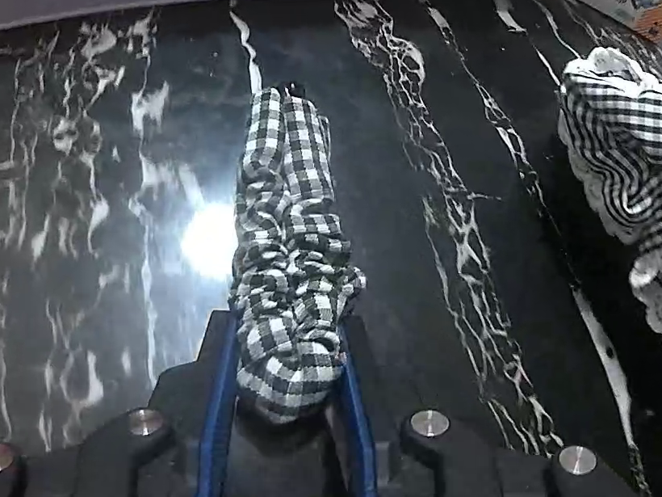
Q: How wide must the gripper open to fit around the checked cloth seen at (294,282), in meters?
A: 0.028 m.
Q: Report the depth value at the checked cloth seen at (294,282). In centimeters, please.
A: 11.5 cm.
